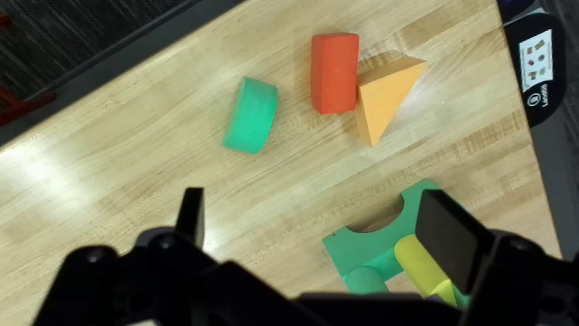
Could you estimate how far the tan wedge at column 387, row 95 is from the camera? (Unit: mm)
The depth is 401mm.
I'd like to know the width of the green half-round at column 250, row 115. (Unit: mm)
About 42mm across.
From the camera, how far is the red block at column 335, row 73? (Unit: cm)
The red block at column 335, row 73 sits about 38.4cm away.
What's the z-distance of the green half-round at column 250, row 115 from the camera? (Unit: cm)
39.3cm, roughly.
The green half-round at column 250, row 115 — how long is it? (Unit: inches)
I'd put the green half-round at column 250, row 115 at 3.0in.
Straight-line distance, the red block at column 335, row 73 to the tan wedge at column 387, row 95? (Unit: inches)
Somewhere around 2.5in.
